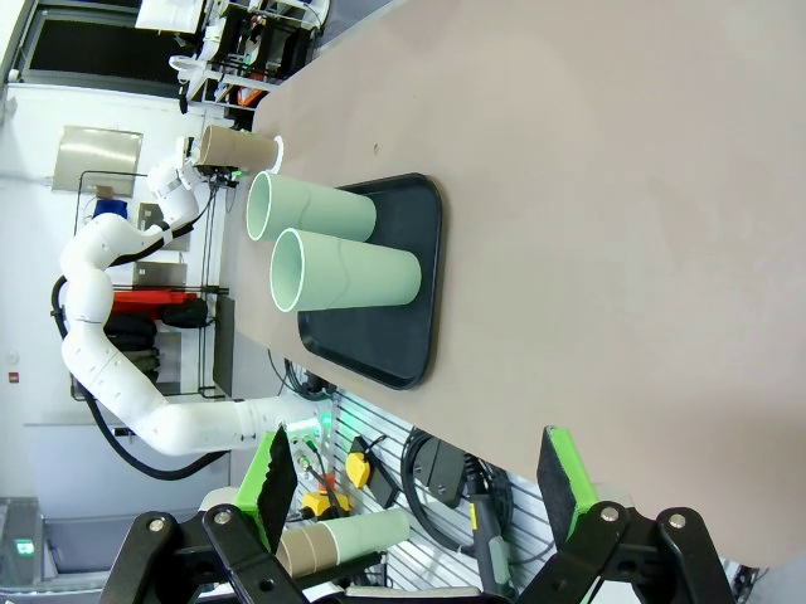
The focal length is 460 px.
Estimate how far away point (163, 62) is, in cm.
352.3
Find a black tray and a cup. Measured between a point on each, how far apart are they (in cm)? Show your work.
Black tray: pixel (382, 342), depth ≈ 59.9 cm
Cup: pixel (320, 271), depth ≈ 44.1 cm
Difference across the image ≈ 9.6 cm
Depth difference = 59.9 − 44.1 = 15.8 cm
Distance = √(difference across the image² + depth difference²) = √(9.6² + 15.8²) = 18.5 cm
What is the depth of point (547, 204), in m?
0.399
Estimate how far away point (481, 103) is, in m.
0.459
